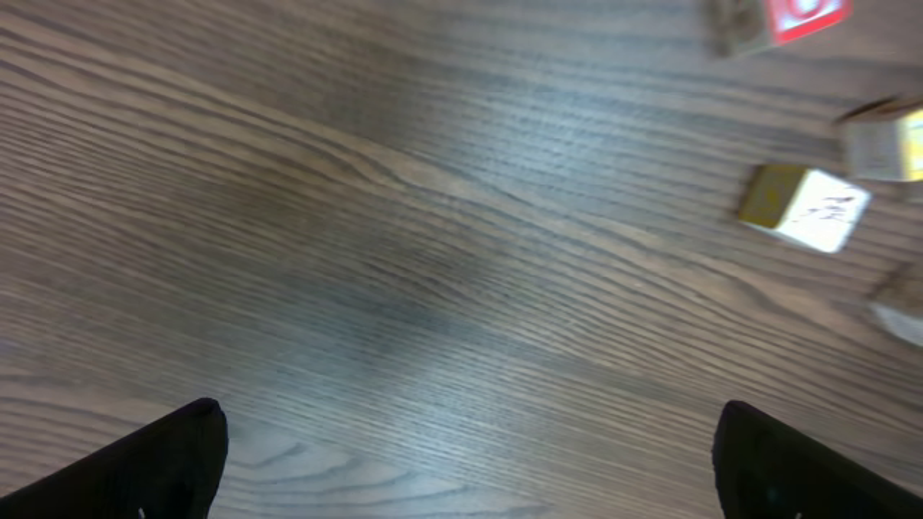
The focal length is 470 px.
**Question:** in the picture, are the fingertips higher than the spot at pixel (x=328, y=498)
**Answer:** Yes

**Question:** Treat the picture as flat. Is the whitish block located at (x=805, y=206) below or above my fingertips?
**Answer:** Above

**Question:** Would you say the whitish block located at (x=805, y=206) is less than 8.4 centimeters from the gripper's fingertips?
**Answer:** No

